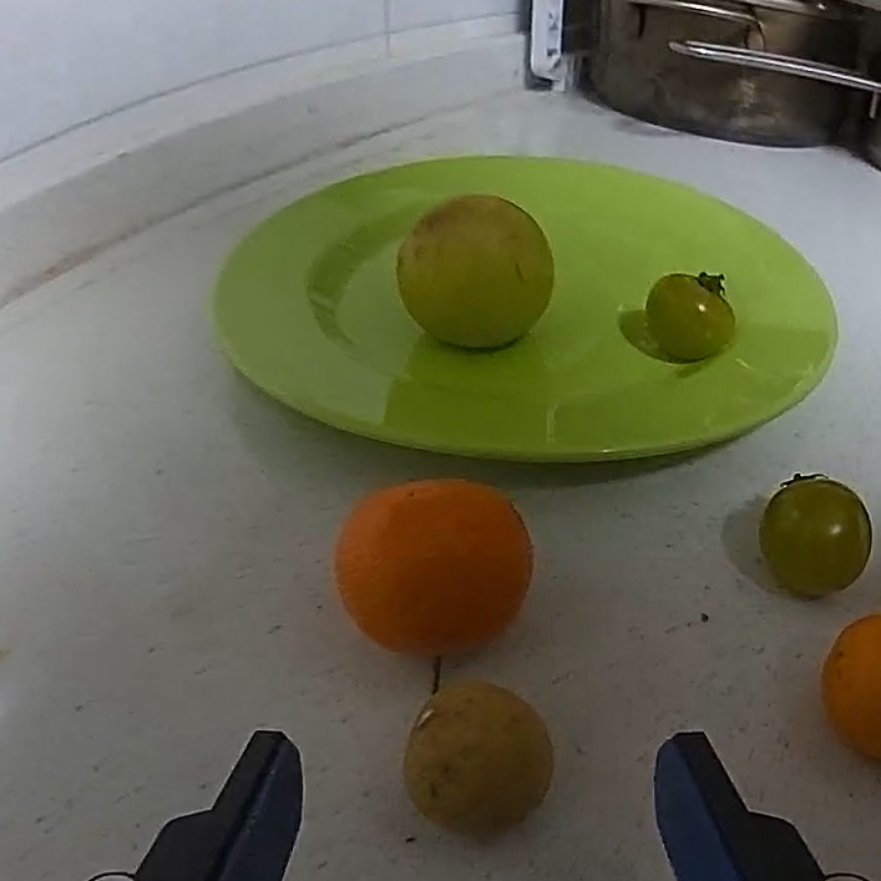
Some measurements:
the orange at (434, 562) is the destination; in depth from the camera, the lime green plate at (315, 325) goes closer
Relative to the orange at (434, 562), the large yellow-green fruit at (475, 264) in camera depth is farther.
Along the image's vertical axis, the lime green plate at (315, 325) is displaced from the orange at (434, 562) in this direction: up.
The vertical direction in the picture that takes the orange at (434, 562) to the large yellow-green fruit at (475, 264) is up.
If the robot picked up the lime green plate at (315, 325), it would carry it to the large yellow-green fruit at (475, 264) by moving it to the right in the frame.
